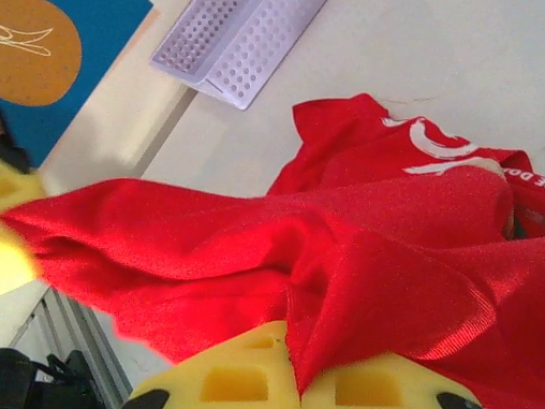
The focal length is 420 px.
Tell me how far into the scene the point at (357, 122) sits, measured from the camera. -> 0.400 metres
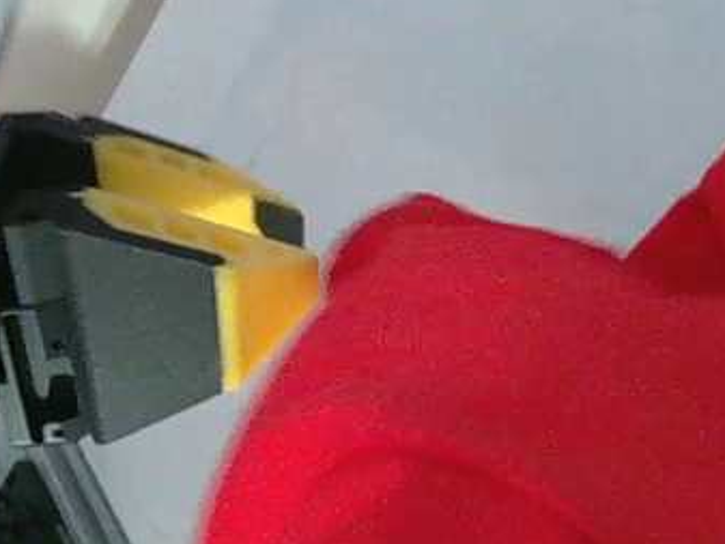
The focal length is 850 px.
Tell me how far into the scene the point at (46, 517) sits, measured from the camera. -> 0.528 metres
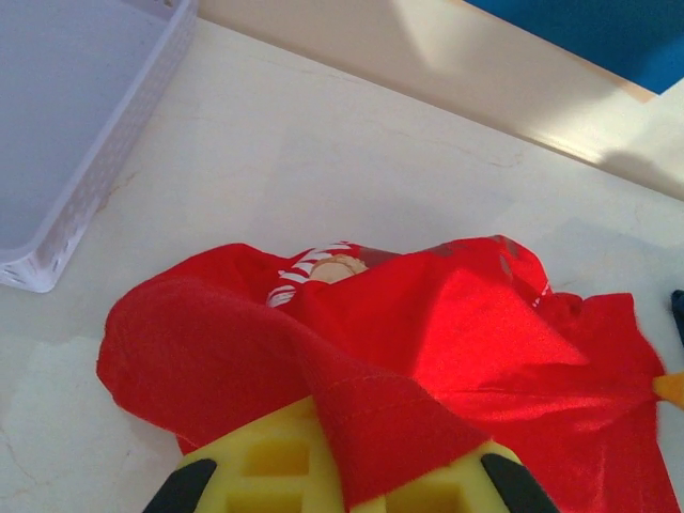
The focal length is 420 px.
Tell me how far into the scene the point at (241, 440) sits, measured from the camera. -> 0.069 metres
